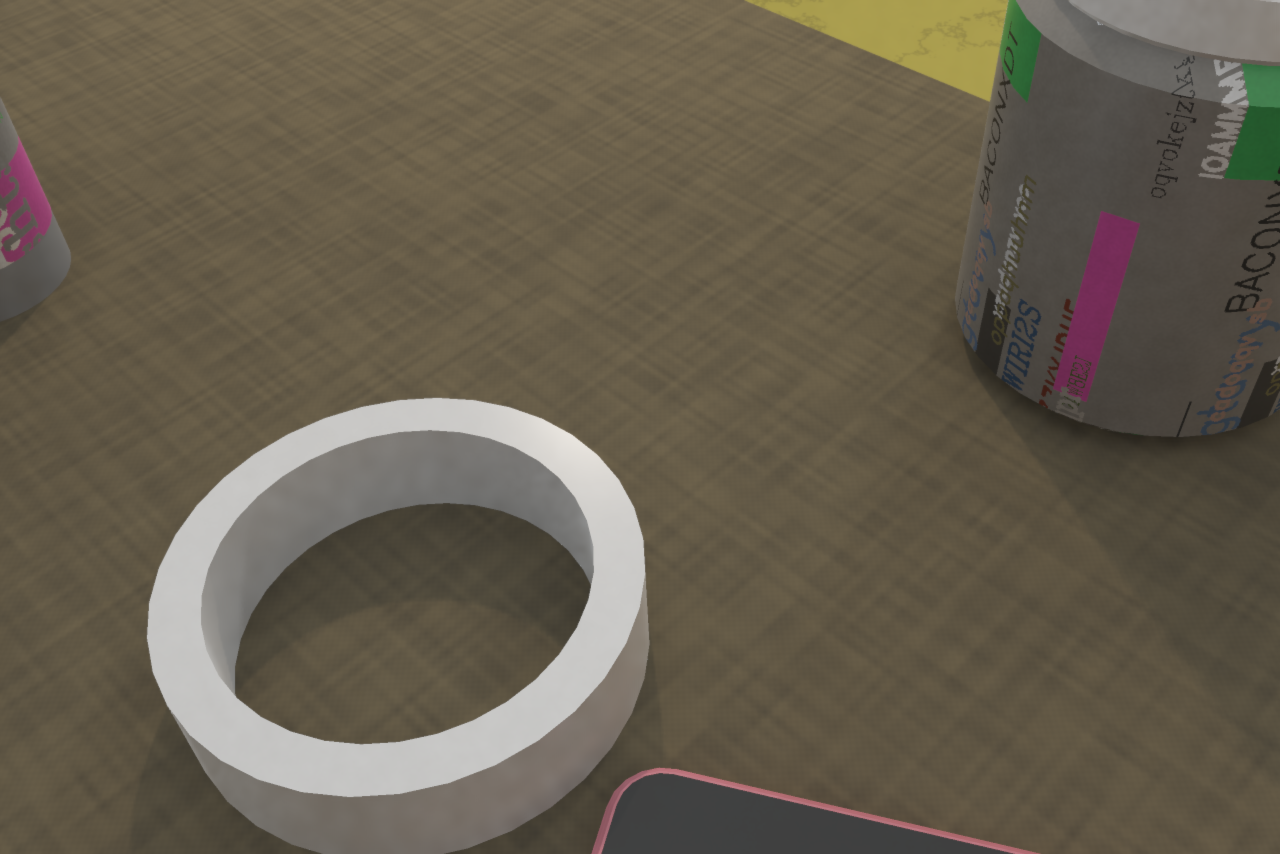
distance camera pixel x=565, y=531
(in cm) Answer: 27.3 cm
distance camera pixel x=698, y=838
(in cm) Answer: 22.1 cm
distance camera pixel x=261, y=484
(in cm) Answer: 26.2 cm
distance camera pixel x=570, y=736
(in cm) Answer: 22.5 cm
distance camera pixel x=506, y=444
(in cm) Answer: 26.7 cm
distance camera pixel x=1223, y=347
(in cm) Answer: 26.6 cm
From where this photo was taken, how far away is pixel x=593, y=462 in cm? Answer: 26.3 cm
